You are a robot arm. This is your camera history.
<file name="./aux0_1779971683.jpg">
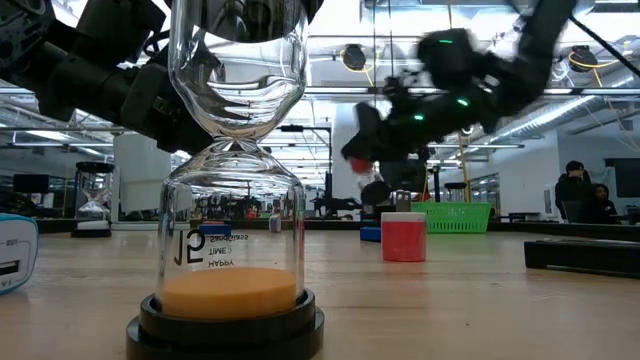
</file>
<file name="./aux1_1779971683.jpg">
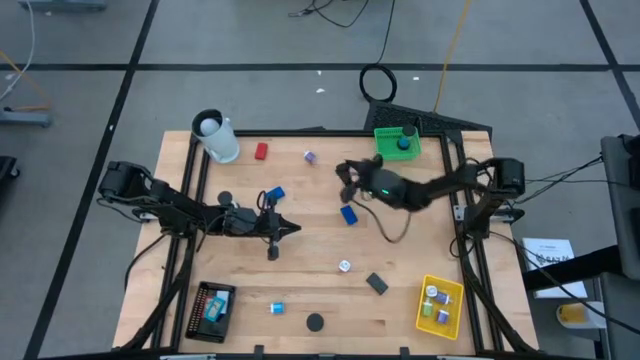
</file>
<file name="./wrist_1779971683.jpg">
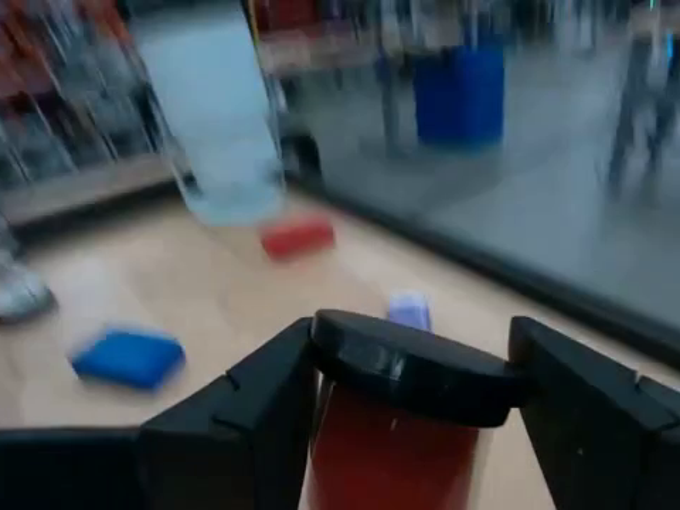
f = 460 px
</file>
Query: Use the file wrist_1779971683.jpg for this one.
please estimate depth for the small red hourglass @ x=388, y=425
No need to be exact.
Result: approximately 8 cm
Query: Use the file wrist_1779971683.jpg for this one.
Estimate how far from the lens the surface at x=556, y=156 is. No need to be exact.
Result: approximately 283 cm
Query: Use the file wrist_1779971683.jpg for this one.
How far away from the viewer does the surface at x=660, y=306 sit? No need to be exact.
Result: approximately 153 cm
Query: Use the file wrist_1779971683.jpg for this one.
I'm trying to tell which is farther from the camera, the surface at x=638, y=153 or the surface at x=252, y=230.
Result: the surface at x=638, y=153
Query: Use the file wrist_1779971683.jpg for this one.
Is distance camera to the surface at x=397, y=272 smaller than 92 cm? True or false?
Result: true
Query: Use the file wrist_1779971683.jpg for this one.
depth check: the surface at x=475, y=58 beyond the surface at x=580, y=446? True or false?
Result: true
